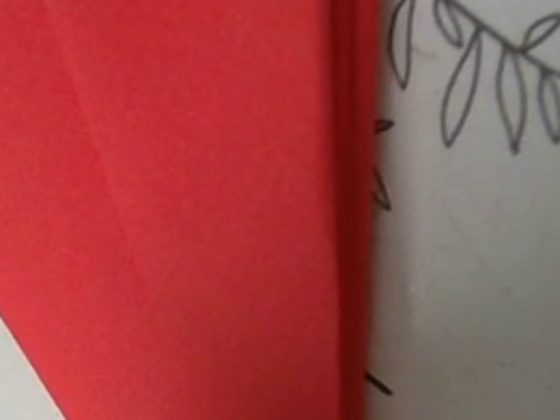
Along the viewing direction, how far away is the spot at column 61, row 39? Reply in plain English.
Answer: Roughly 81 mm.
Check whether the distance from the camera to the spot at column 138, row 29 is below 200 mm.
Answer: yes
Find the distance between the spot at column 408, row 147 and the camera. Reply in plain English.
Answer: 63 mm or so.
